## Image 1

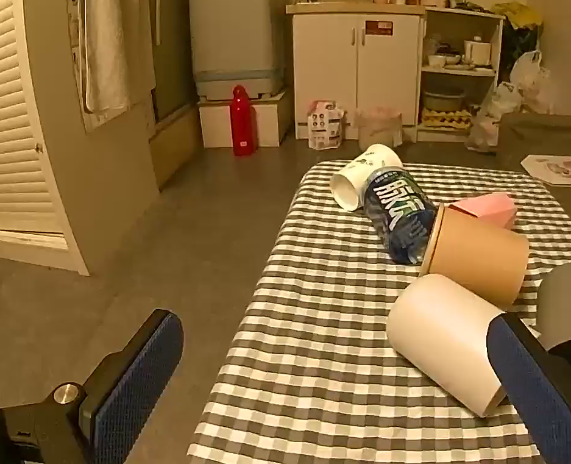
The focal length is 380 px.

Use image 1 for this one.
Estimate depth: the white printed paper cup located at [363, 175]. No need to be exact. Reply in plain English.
The camera sees the white printed paper cup located at [363, 175] at a depth of 454mm.
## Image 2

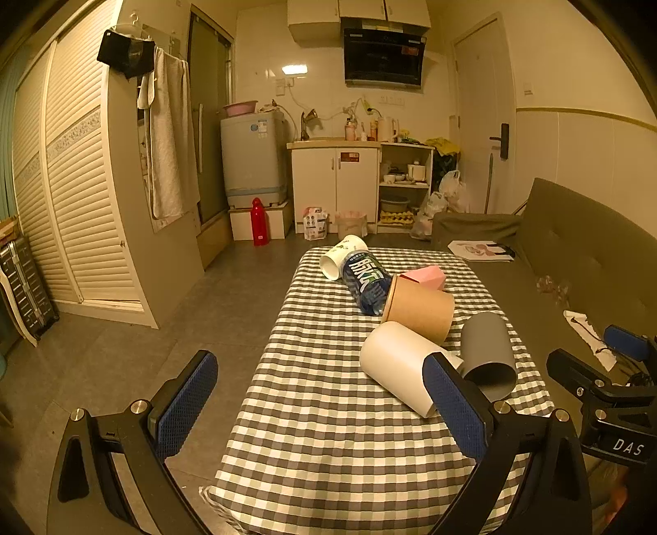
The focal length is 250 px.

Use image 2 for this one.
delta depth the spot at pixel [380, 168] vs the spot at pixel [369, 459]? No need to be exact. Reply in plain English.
The range offset of the spot at pixel [380, 168] beyond the spot at pixel [369, 459] is 1864mm.
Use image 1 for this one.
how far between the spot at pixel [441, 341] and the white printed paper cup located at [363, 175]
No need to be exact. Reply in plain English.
distance from the spot at pixel [441, 341] to the white printed paper cup located at [363, 175] is roughly 269mm
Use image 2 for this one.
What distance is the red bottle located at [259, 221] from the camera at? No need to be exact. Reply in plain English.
Relative to the camera, the red bottle located at [259, 221] sits at a depth of 1957mm.
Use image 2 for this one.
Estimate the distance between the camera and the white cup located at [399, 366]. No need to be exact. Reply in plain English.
The white cup located at [399, 366] is at a depth of 230mm.
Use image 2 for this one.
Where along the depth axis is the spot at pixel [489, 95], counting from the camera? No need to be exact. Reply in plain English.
The distance between the lens and the spot at pixel [489, 95] is 1180mm.
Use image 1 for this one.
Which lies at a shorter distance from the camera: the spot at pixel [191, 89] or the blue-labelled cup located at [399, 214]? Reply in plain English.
Between the blue-labelled cup located at [399, 214] and the spot at pixel [191, 89], the nearer to the camera turns out to be the blue-labelled cup located at [399, 214].
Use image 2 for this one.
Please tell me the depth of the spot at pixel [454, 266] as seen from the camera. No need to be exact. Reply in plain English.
Seen from the camera, the spot at pixel [454, 266] lies at a depth of 530mm.
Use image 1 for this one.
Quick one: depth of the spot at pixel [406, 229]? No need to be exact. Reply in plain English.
Along the camera's viewing axis, the spot at pixel [406, 229] is 356mm out.
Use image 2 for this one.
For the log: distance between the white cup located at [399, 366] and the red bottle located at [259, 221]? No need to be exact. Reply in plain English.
From the white cup located at [399, 366] to the red bottle located at [259, 221] it is 1902mm.
